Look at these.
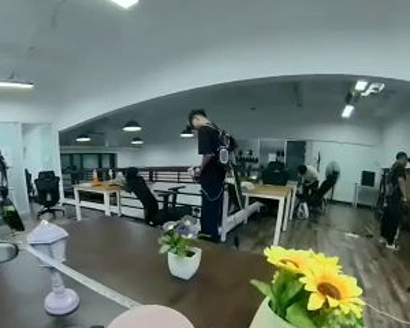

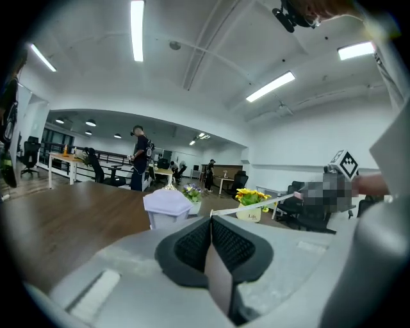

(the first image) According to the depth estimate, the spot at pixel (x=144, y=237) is 0.8 m from the camera.
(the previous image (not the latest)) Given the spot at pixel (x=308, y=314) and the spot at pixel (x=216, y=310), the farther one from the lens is the spot at pixel (x=216, y=310).
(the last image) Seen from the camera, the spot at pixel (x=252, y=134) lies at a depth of 3.4 m.
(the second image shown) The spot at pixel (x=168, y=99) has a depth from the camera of 2.3 m.
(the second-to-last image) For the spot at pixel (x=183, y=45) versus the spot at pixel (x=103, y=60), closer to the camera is the spot at pixel (x=183, y=45).
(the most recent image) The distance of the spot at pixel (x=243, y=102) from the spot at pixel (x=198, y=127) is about 1.5 m.
